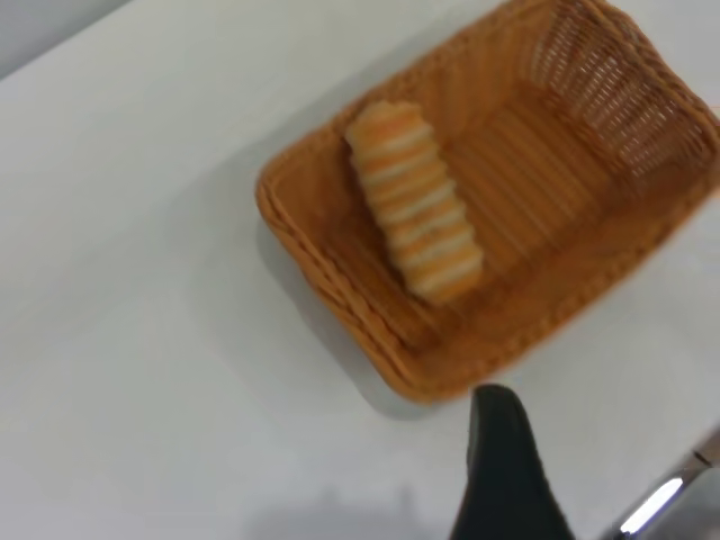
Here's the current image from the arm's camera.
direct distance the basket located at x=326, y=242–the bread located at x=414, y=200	0.10 m
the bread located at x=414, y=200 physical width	0.06 m
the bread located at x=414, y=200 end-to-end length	0.15 m
